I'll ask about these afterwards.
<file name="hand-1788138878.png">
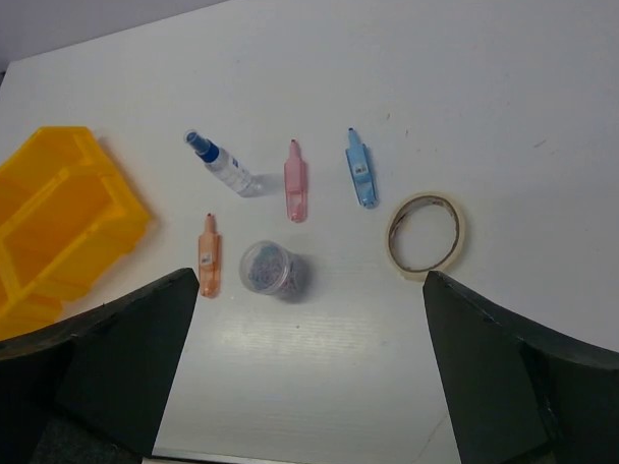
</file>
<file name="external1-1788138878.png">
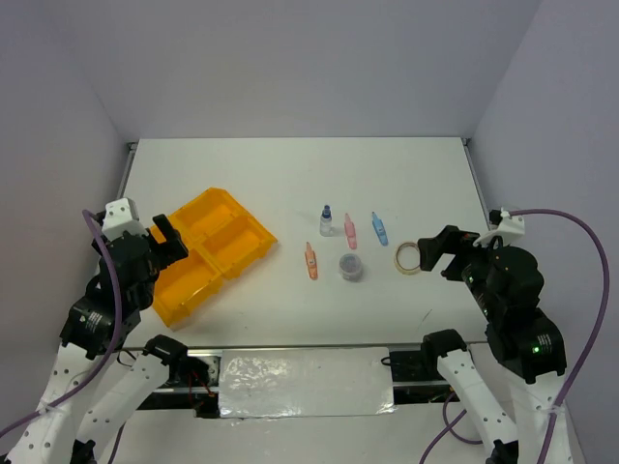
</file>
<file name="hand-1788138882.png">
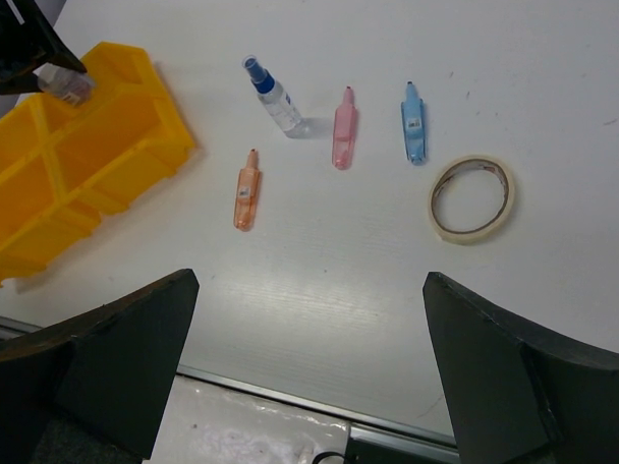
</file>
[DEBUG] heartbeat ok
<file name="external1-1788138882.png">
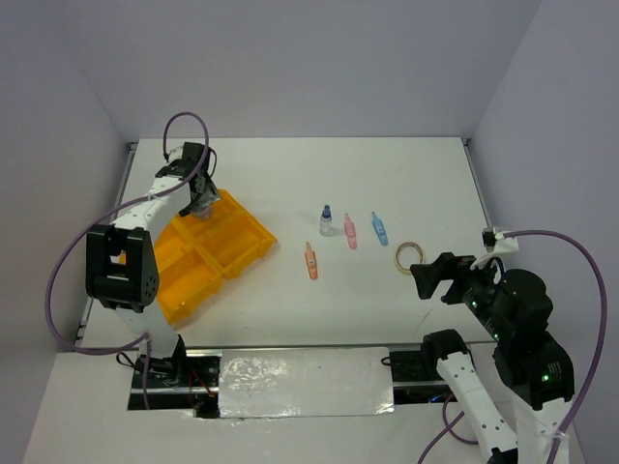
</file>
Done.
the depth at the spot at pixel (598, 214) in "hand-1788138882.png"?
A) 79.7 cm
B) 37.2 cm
B)

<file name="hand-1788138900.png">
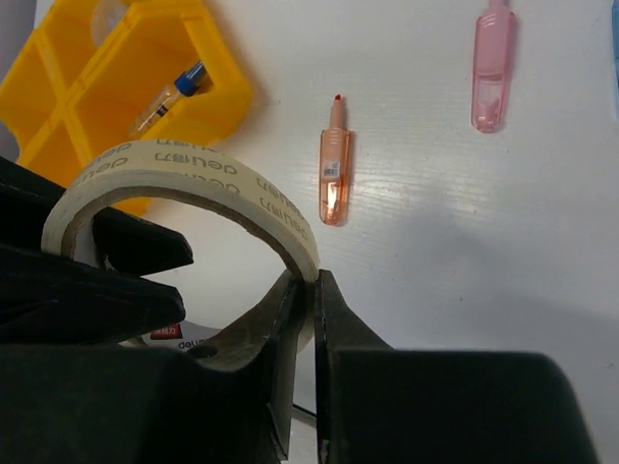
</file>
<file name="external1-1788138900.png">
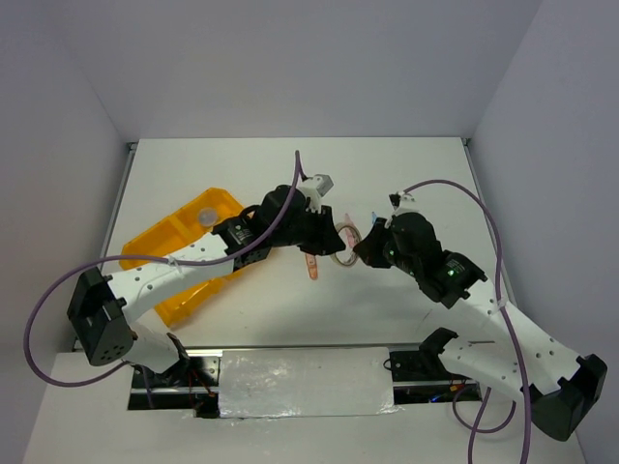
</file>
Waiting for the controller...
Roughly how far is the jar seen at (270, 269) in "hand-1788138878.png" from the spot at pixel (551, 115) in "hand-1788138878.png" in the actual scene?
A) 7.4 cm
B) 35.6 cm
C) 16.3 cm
B)

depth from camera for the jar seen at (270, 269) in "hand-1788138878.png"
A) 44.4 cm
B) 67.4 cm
A)

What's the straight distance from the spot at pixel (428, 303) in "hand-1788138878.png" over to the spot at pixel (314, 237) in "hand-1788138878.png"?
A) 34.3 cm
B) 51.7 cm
A)

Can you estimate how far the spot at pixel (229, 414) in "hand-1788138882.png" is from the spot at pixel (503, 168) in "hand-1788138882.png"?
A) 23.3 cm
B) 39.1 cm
B)

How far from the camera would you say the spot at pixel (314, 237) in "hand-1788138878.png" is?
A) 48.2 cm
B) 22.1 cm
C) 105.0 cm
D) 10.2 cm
A)

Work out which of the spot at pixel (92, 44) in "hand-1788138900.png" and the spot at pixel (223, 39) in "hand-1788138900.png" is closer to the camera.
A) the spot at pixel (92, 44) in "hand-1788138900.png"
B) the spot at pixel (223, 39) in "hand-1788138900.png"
B)

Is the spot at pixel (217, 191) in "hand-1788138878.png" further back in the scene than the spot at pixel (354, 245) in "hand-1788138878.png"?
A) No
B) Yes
B)

